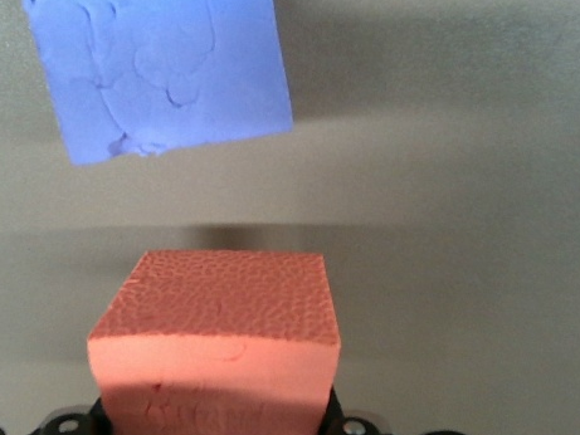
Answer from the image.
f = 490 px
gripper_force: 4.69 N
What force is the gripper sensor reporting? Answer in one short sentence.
The gripper force sensor reads 4.69 N.
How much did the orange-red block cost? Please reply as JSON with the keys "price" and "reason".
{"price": null, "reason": "The price can't be told from the photo."}
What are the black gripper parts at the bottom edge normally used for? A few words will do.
Gripping and holding objects
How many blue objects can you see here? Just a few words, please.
Just one
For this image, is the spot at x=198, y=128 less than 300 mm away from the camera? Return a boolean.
True
